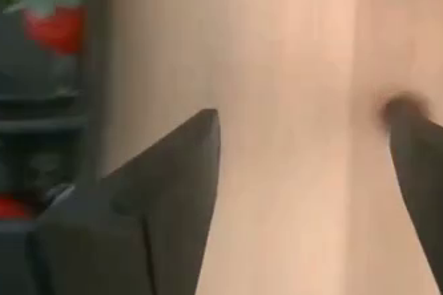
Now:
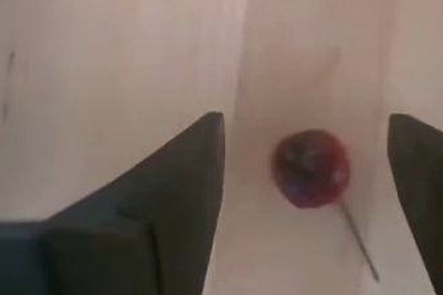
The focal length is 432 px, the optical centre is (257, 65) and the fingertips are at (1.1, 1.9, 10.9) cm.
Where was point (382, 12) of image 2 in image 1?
[442, 13]
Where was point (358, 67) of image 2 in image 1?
[428, 49]
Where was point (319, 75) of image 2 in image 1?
[403, 56]
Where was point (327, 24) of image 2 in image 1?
[406, 24]
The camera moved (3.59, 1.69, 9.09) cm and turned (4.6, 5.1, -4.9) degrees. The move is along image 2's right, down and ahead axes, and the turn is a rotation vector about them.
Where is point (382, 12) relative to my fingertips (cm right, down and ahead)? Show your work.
In image 1: (442, 13)
Lens distortion: small
Corrected for the turn = (442, 13) rotated by (-4.6, -5.1, 4.9) degrees = (399, 63)
Parallax in y = 63 - 12 = 51 px
Pixels from centre = 63 - 65 = -2 px
Depth = (focal length * move down - pixels from centre * move ahead) / parallax = (432 * 1.69 - (-2) * 9.09) / 51 = (730.08 - (-18.18)) / 51 = 748.26 / 51 = 14.7 cm
Right of the camera = (x - centre x) * depth / focal length = (382 - 257) * 14.7 / 432 = 4.3 cm
Down from the camera = (y - centre y) * depth / focal length = (12 - 65) * 14.7 / 432 = -1.8 cm
From the fingertips = (right, down, depth) - fingertips = (4.3, -1.8, 14.7) - (1.1, 1.9, 10.9) = (3.2, -3.7, 3.8) cm
Between the fingers? no
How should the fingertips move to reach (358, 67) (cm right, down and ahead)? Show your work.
In image 1: (428, 49)
Lens distortion: small
Corrected for the turn = (428, 49) rotated by (-4.6, -5.1, 4.9) degrees = (384, 96)
Parallax in y = 96 - 67 = 29 px
Pixels from centre = 96 - 65 = 31 px
Depth = (focal length * move down - pixels from centre * move ahead) / parallax = (432 * 1.69 - 31 * 9.09) / 29 = (730.08 - 281.79) / 29 = 448.29 / 29 = 15.5 cm
Right of the camera = (x - centre x) * depth / focal length = (358 - 257) * 15.5 / 432 = 3.6 cm
Down from the camera = (y - centre y) * depth / focal length = (67 - 65) * 15.5 / 432 = 0.1 cm
From the fingertips = (right, down, depth) - fingertips = (3.6, 0.1, 15.5) - (1.1, 1.9, 10.9) = (2.5, -1.8, 4.6) cm
Between the fingers? no
